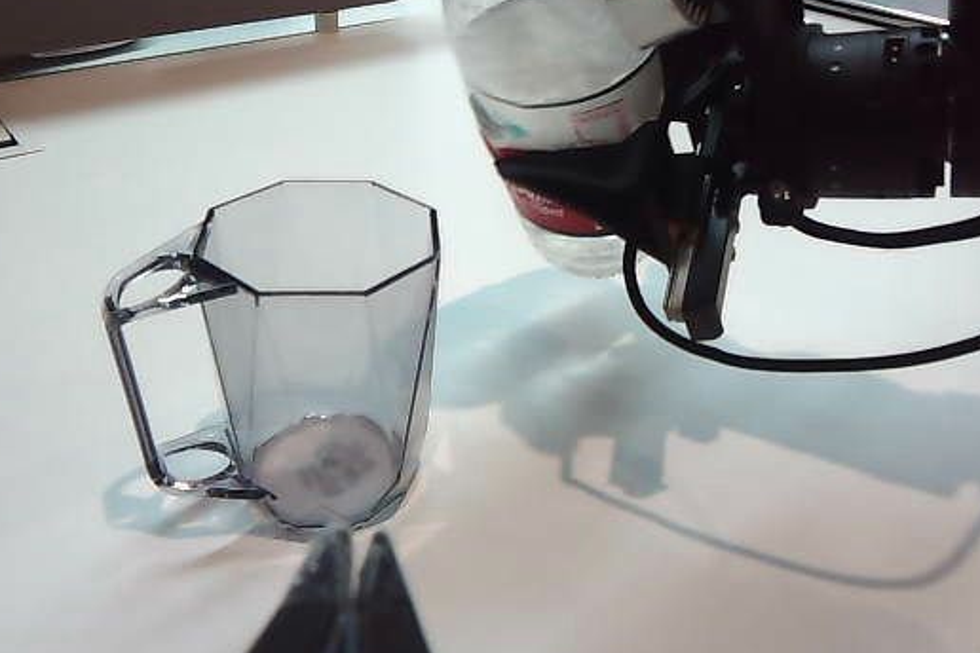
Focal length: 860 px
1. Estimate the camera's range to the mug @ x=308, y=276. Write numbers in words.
Thirty-two centimetres
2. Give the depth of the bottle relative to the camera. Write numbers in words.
Thirty centimetres
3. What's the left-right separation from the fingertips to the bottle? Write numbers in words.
Right: five centimetres
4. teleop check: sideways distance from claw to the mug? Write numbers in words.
Left: four centimetres
